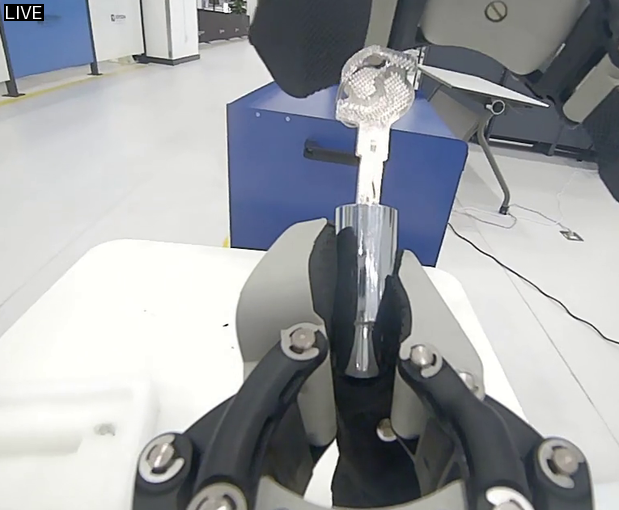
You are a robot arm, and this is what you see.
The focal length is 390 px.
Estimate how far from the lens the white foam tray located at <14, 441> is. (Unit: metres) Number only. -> 0.333
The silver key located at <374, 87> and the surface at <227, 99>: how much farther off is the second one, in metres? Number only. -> 4.198
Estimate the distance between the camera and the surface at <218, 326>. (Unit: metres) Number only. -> 0.506
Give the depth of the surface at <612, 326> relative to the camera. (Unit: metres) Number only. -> 1.520
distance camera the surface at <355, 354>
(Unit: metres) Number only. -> 0.106
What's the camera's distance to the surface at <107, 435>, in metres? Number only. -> 0.339
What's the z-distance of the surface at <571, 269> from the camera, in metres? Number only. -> 1.910
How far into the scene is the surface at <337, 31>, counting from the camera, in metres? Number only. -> 0.140
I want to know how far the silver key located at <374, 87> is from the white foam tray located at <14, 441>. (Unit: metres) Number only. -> 0.393
